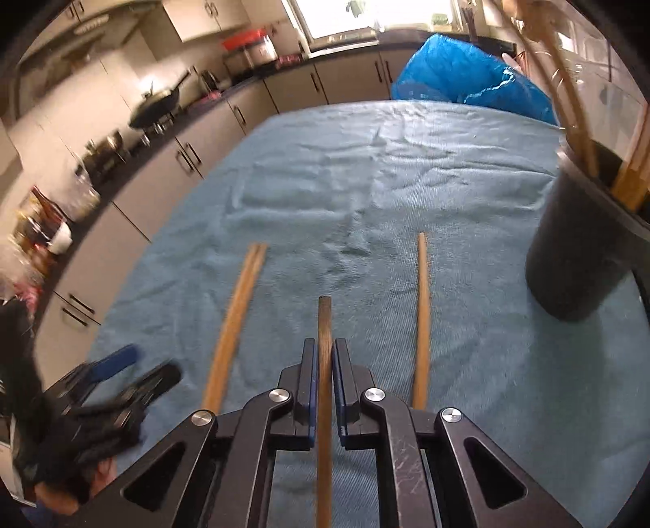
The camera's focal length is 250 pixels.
Question: how far away is the spot at pixel (167, 152) from the camera in this shot
Answer: about 79.6 centimeters

Question: how far away is the spot at pixel (183, 205) from the camera in this shot
Answer: about 34.6 centimeters

Question: how far away is the spot at pixel (233, 392) from the camera in this shot
Answer: about 15.5 centimeters

Question: how far away is the spot at pixel (299, 361) from the camera in this shot
Answer: about 15.6 centimeters

Question: how far away is the spot at pixel (520, 303) from the camera in this shot
Answer: about 12.8 centimeters

Question: how far away is the spot at pixel (350, 349) from the camera in this shot
Answer: about 15.1 centimeters

Question: Please tell me the depth of the spot at pixel (402, 214) as seen from the camera.
Answer: about 19.9 centimeters

Question: how far is the spot at pixel (233, 392) from the spot at pixel (299, 361) in real life
Answer: about 5.4 centimeters

